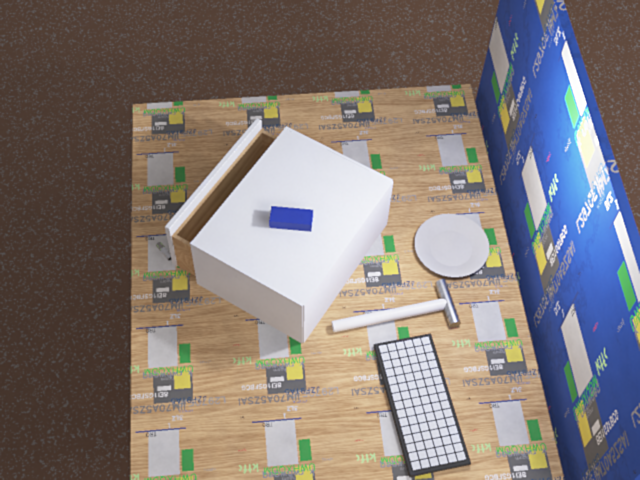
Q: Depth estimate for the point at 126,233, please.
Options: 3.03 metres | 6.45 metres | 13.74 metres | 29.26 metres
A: 3.03 metres
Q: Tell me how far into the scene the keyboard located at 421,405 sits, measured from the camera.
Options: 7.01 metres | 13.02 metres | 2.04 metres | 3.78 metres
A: 2.04 metres
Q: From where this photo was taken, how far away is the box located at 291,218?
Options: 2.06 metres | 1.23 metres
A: 2.06 metres
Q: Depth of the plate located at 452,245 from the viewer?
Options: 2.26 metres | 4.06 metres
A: 2.26 metres
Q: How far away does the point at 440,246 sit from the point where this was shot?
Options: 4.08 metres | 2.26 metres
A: 2.26 metres
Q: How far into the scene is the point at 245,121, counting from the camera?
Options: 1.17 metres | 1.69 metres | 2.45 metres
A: 2.45 metres
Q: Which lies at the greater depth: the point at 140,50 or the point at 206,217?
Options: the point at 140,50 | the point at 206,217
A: the point at 140,50
